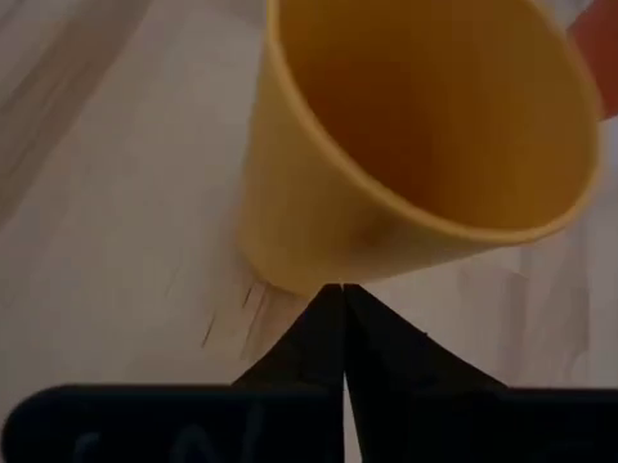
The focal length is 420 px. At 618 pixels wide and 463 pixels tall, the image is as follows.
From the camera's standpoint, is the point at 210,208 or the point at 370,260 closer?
the point at 370,260

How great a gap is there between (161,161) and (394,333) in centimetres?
15.6

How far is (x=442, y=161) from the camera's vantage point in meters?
0.147

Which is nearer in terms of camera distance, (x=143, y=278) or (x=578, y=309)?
(x=143, y=278)

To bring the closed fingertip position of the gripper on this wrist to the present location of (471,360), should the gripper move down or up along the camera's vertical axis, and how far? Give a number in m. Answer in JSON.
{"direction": "down", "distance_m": 0.046}

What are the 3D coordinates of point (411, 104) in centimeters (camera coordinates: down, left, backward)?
(-4.5, -3.6, -14.9)

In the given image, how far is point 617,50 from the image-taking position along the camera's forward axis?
0.237 metres

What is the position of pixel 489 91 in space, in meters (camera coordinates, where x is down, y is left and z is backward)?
(-0.042, -0.054, -0.125)

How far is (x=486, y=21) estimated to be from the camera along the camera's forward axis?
0.119 m

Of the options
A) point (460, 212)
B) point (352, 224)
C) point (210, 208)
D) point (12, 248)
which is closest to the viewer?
point (352, 224)

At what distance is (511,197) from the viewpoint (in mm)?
113

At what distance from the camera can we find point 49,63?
0.641 ft

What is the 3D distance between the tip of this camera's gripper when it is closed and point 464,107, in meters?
0.076

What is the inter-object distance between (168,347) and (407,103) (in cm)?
13.3

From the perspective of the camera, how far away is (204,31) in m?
0.230

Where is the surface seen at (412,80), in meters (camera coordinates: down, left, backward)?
(-0.051, -0.035, -0.142)

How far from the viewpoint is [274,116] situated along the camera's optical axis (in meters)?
0.088

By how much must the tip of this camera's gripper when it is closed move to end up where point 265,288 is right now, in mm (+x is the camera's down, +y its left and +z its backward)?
(6, 30, -81)

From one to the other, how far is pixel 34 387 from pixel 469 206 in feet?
0.539

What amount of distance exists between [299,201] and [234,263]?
100 millimetres

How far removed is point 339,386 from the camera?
6.1 centimetres

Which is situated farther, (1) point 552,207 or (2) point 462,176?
(2) point 462,176

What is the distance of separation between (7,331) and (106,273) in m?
0.039

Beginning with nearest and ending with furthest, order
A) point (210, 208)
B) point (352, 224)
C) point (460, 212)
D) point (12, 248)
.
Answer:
point (352, 224), point (460, 212), point (12, 248), point (210, 208)

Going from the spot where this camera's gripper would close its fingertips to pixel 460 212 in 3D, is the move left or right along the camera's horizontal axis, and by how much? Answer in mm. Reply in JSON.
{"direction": "right", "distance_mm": 38}

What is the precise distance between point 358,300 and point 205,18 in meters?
0.206

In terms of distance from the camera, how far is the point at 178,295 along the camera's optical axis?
177 mm
